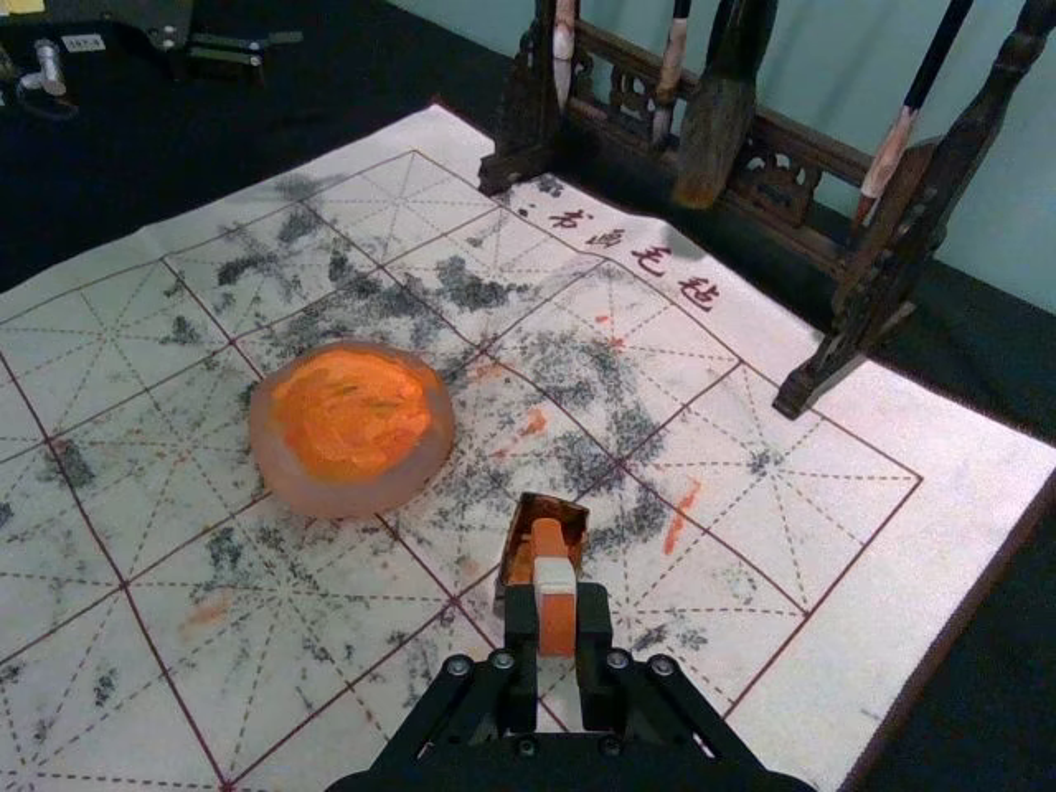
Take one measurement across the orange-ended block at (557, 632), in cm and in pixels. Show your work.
Physical size: about 1.4 cm
Edge pixels: (557, 594), (557, 654)
Size in the image = 654 - 594 = 60 px
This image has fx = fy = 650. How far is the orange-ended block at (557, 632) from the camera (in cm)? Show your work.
Depth = focal length * physical size / size in the image = 650 * 1.4 / 60 = 15.2 cm
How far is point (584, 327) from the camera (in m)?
0.349
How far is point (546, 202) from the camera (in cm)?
44.2
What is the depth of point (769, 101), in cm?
43.0
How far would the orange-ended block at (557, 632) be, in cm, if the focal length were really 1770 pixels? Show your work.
Depth = focal length * physical size / size in the image = 1770 * 1.4 / 60 = 41.3 cm
